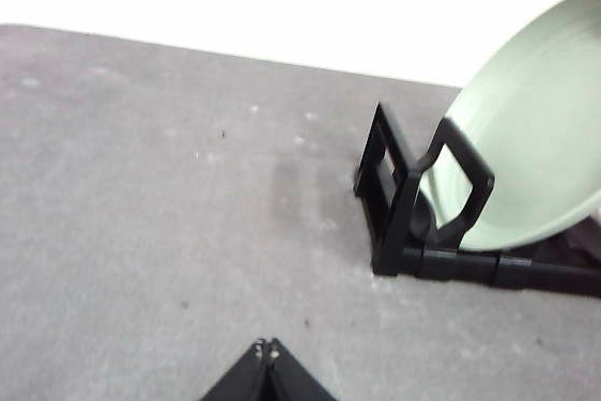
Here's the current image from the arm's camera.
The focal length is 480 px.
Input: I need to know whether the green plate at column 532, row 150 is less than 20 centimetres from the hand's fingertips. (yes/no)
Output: No.
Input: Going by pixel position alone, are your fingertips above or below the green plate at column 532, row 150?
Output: Below.
